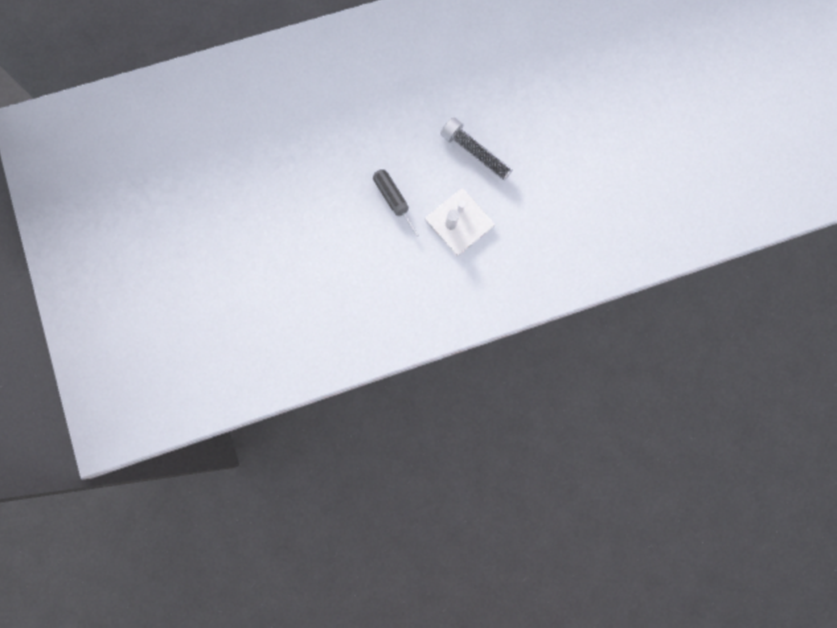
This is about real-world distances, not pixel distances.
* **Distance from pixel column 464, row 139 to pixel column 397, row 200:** 12.6cm
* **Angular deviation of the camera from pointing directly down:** 11 degrees
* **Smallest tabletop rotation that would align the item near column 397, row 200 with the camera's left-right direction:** 59 degrees
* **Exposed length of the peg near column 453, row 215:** 3.7cm
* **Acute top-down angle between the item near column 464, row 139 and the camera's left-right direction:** 41 degrees
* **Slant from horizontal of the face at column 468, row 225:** 0 degrees
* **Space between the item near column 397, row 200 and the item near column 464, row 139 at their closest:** 9.0cm
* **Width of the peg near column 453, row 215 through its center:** 1.6cm
